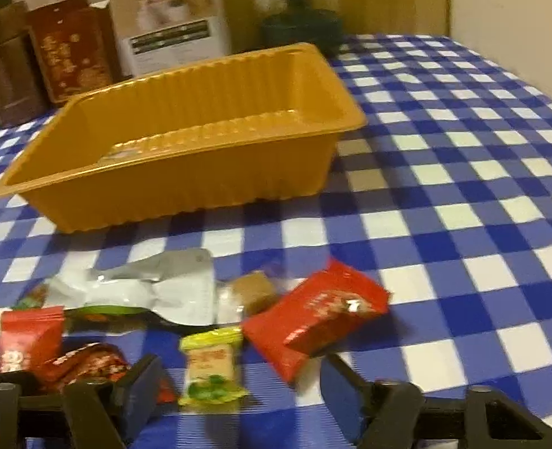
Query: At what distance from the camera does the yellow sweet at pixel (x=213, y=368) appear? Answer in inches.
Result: 7.5
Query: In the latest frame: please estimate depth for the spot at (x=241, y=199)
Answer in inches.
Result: 12.1
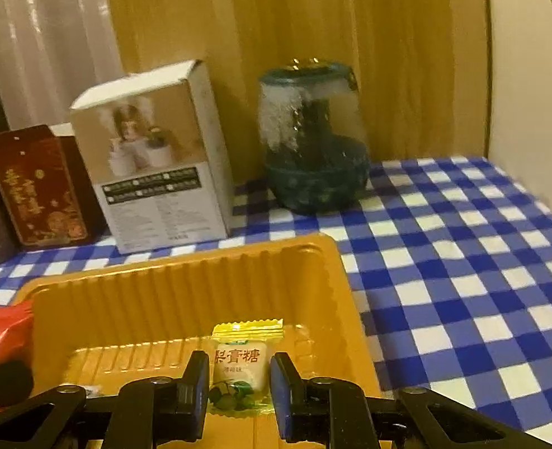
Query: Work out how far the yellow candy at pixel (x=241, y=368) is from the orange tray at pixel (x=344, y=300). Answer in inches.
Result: 5.0
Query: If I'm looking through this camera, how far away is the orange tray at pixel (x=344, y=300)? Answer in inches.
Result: 9.9
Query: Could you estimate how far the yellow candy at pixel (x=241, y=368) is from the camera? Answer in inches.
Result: 5.4
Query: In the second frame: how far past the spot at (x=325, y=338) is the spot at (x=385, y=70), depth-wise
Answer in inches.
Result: 9.9
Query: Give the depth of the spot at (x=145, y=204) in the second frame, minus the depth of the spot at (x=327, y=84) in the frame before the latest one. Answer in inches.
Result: 4.9
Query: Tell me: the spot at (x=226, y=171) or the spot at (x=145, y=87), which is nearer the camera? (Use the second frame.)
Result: spot at (x=145, y=87)
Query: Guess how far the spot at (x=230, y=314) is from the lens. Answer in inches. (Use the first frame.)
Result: 8.9
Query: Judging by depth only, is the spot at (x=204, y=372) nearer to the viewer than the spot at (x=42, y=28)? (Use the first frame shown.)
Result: yep
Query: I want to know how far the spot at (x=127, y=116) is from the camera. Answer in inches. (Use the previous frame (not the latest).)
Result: 16.9
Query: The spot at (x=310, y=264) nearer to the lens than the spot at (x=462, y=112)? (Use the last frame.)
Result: yep
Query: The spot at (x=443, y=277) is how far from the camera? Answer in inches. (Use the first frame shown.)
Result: 9.1
